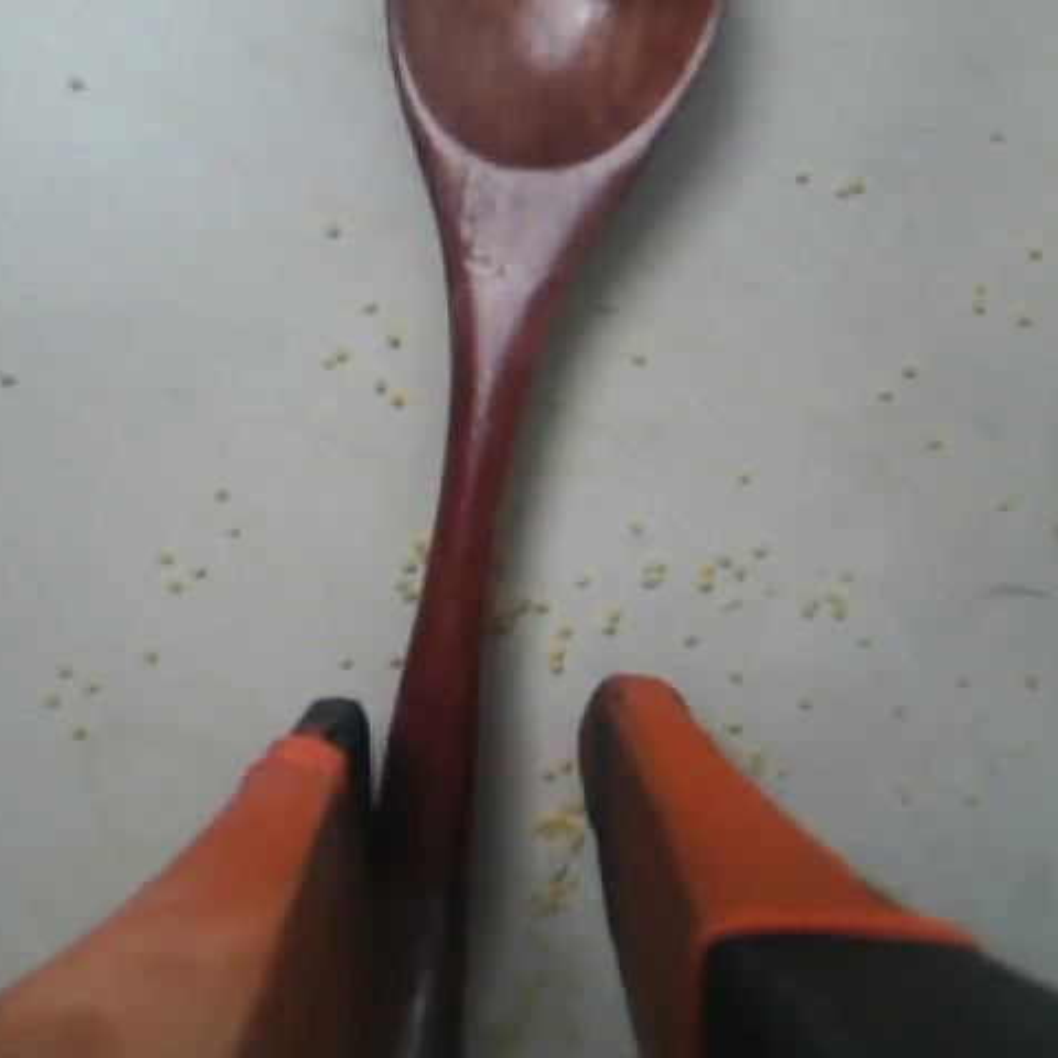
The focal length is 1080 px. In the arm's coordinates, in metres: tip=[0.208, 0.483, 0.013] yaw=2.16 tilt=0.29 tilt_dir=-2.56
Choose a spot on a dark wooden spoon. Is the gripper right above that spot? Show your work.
Dark wooden spoon: pixel (538, 100)
Spot straight below the gripper: (487, 771)
Gap right in the picture ≈ 0.005 m
Gap up in the picture ≈ 0.077 m
Picture right, in the arm's axes = (cos(yaw), sin(yaw)) = (cos(2.16), sin(2.16)) = (-0.556, 0.831)
Picture up, in the arm's axes = (-sin(yaw), cos(yaw)) = (-0.831, -0.556)
Move = gap right × picture right + gap up × picture up = 0.005 × (-0.556, 0.831) + 0.077 × (-0.831, -0.556) = (-0.067, -0.039) m
New position = tip + move = (0.208, 0.483) + (-0.067, -0.039) = (0.141, 0.444) m
Distance to move = √((-0.067)² + (-0.039)²) = 0.078 m
Lined up (within 0.02 m)? 0.078 ≥ 0.02, so no
